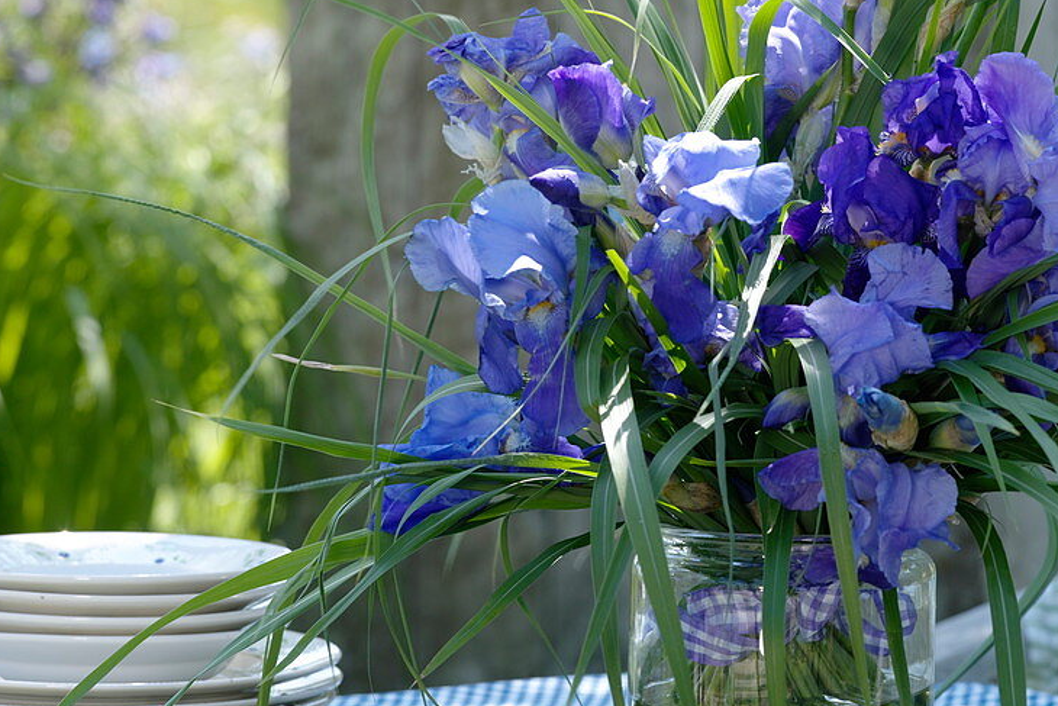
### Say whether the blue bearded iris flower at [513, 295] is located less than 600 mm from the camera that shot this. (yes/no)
No

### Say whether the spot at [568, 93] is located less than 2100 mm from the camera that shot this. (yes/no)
Yes

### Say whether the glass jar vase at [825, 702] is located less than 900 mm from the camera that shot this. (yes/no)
No

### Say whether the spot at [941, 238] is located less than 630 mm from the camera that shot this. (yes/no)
No

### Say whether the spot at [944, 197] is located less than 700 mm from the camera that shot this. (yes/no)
No

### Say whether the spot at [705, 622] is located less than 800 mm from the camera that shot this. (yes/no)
No

